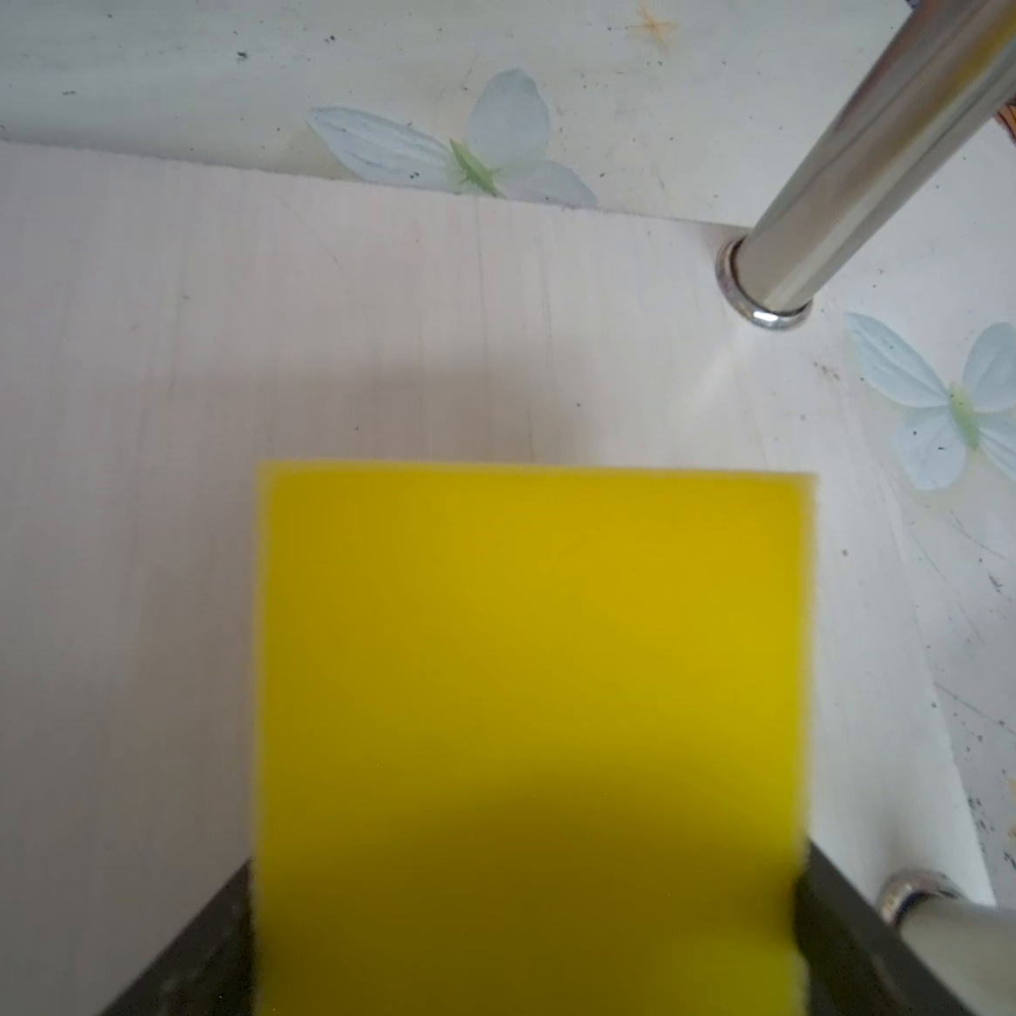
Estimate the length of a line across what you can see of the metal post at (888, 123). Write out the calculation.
True size ≈ 2.4 cm
Opposite edges: (854, 90), (937, 170)
Size in pixels = sqrt((937 - 854)^2 + (170 - 90)^2) = 115 px
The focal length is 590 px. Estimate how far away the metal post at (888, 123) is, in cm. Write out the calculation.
Distance = focal length * true size / size in pixels = 590 * 2.4 / 115 = 12.3 cm
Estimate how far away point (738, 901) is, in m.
0.07
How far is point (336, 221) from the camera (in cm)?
14.7
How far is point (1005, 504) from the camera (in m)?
0.26
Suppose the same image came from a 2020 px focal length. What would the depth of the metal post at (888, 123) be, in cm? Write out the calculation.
Distance = focal length * true size / size in pixels = 2020 * 2.4 / 115 = 42.2 cm
